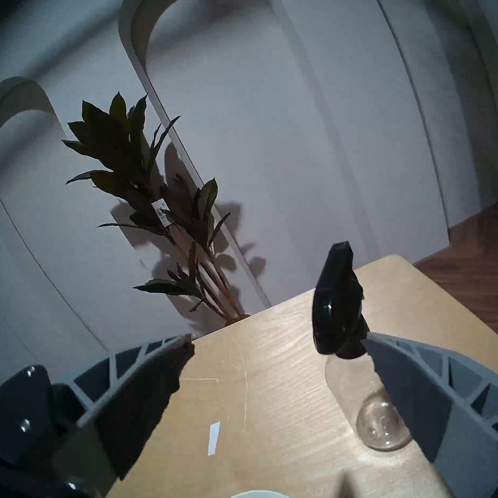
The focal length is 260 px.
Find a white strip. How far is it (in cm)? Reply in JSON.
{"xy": [213, 426], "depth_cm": 32.1}
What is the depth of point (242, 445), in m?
0.283
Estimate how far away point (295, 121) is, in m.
1.457
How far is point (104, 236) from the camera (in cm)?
154.0
